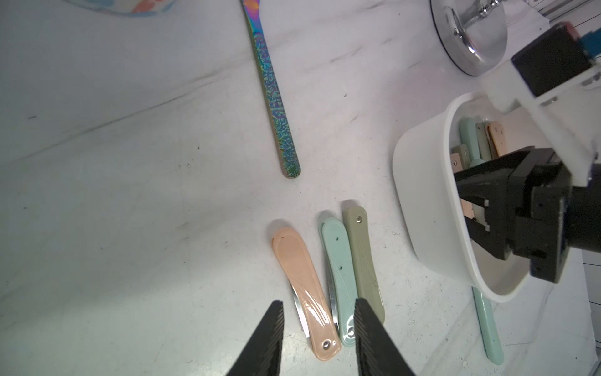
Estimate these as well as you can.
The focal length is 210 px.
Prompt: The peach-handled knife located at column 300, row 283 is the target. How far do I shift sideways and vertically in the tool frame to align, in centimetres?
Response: Left by 0.7 centimetres, down by 3.8 centimetres

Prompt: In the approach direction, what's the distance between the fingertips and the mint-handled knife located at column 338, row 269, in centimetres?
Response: 6.1 centimetres

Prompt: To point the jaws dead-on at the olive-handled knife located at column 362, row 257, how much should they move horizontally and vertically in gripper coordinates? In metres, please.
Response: Right by 0.044 metres, down by 0.041 metres

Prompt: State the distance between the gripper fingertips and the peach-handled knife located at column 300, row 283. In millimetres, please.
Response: 59 millimetres

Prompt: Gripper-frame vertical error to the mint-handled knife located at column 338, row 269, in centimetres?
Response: Down by 4.2 centimetres

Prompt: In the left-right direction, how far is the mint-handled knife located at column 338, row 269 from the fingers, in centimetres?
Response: Right by 2.2 centimetres

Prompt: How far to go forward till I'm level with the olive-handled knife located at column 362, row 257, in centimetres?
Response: 7.3 centimetres

